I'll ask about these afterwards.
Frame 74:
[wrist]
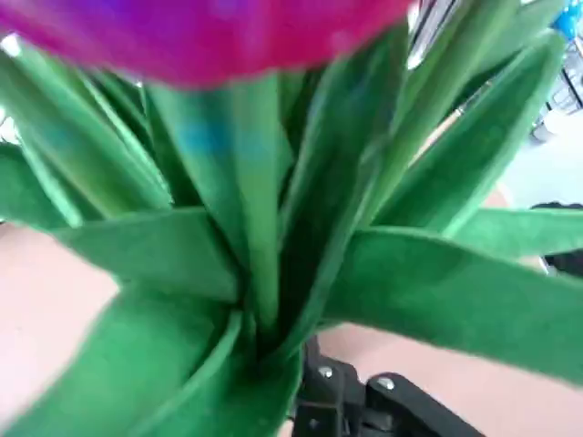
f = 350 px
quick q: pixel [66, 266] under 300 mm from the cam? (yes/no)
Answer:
No
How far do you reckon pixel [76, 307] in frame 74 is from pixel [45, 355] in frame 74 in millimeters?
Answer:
94 mm
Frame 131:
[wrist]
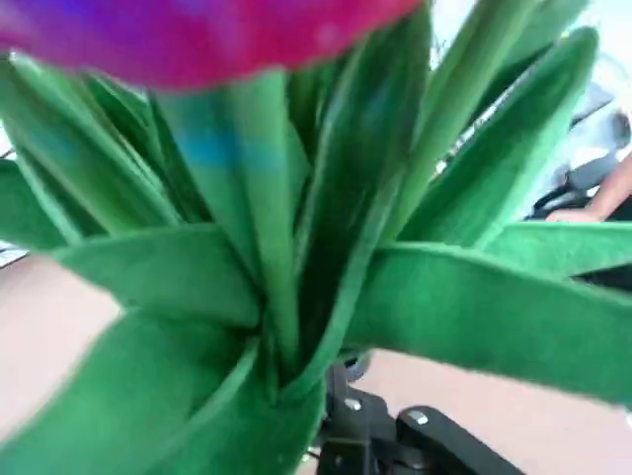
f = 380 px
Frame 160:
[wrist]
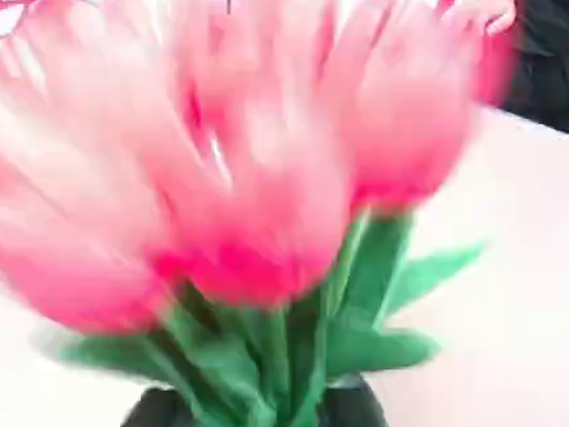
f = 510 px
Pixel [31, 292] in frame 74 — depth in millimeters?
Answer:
621 mm
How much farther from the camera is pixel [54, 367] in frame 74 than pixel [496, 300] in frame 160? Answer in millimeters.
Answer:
107 mm
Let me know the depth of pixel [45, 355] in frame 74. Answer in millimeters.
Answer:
603 mm
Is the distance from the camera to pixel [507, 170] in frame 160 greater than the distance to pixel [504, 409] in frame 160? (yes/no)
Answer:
Yes
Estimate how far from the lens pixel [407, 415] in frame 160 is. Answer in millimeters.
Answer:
423 mm
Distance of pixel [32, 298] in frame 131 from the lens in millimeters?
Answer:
631 mm
